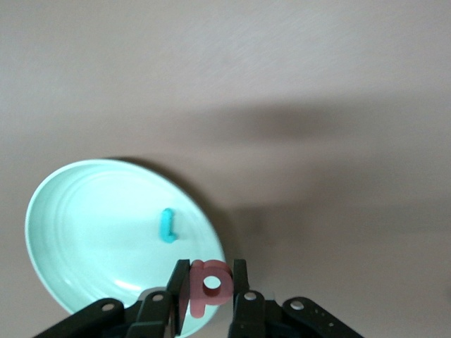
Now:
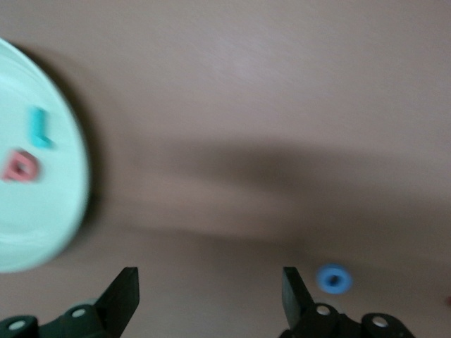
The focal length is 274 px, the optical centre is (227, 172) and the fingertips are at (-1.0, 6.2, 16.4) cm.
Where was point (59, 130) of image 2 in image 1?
[184, 222]
